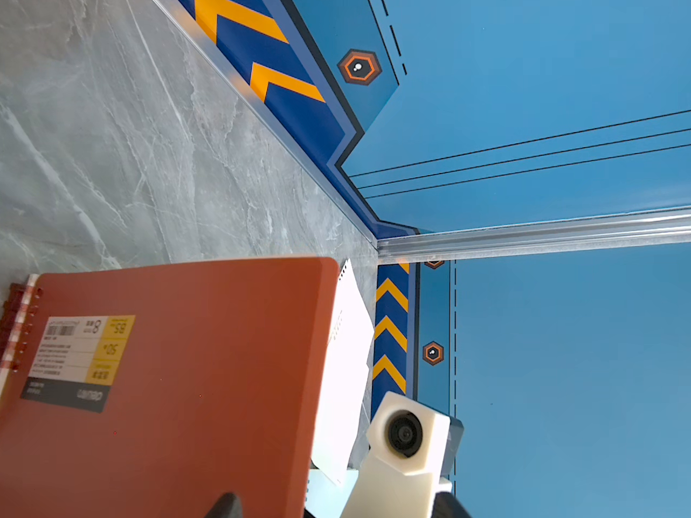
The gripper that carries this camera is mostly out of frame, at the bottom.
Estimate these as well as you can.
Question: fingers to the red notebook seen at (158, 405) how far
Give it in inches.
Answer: Roughly 3.5 in

